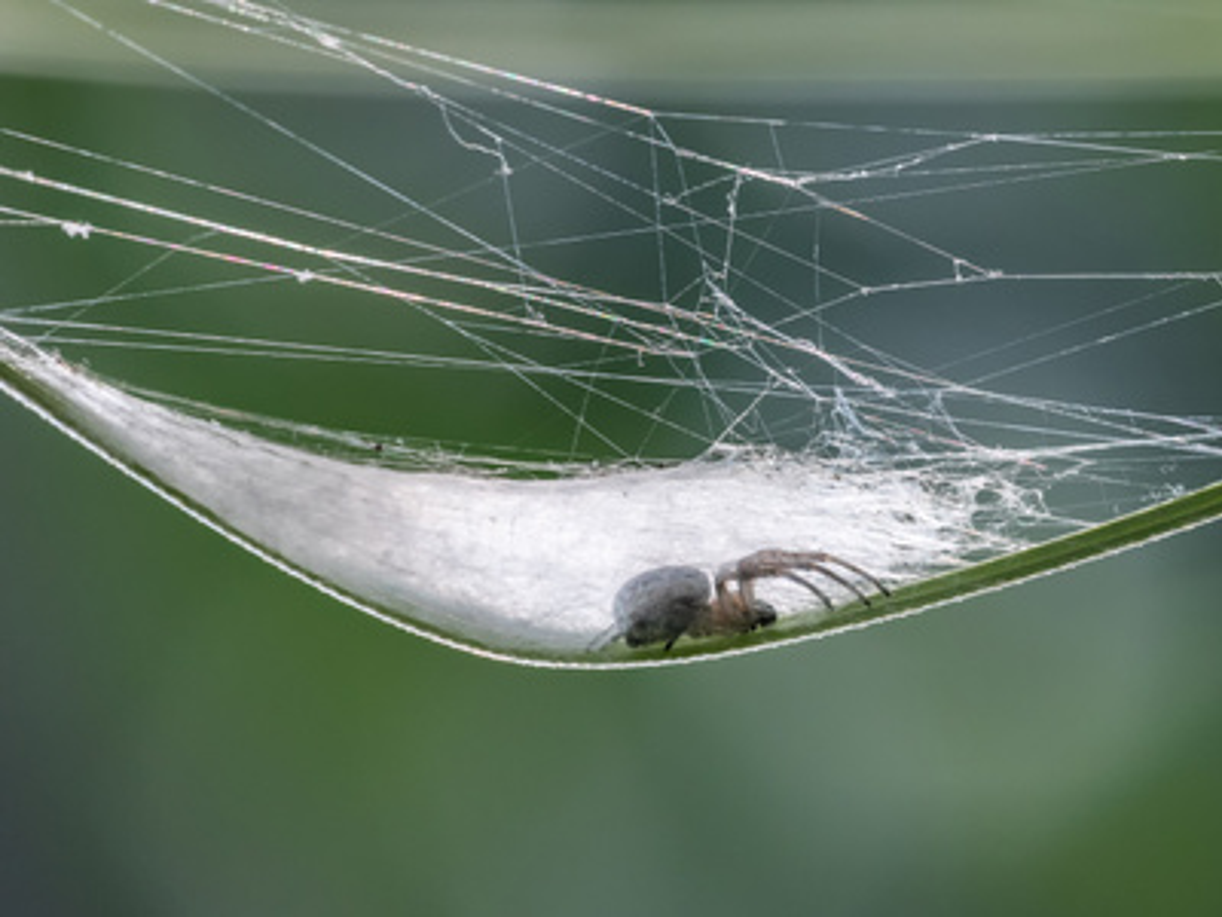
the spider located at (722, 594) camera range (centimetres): 11
